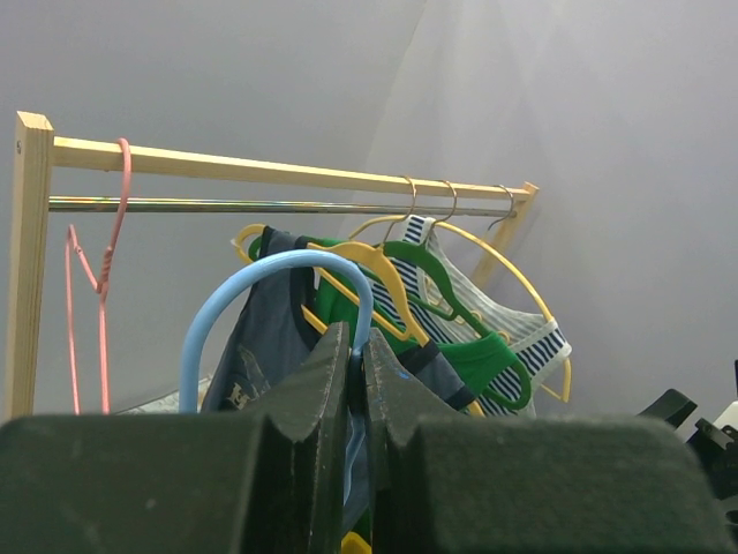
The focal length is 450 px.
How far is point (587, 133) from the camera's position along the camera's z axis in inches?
25.17

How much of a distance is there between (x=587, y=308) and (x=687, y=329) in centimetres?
12.6

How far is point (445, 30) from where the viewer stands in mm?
775

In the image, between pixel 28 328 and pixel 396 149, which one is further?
pixel 396 149

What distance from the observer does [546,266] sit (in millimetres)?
705

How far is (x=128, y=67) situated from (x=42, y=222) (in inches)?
15.37

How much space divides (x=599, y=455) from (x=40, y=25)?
0.63m

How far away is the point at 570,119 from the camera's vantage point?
0.65 meters

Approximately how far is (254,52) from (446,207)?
37.0 centimetres

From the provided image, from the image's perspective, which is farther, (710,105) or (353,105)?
(353,105)

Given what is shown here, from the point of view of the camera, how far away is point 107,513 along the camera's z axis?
29 mm

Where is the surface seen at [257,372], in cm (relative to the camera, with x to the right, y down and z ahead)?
(-14.2, 12.7, 62.9)

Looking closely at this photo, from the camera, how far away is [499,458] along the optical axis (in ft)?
0.10

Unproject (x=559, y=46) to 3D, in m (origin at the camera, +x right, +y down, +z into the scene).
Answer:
(0.291, -0.340, 0.650)

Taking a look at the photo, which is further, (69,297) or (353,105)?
(353,105)

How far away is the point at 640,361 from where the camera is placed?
2.072 ft

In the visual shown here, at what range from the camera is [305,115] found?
77.4 cm

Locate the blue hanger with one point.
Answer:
(288,259)
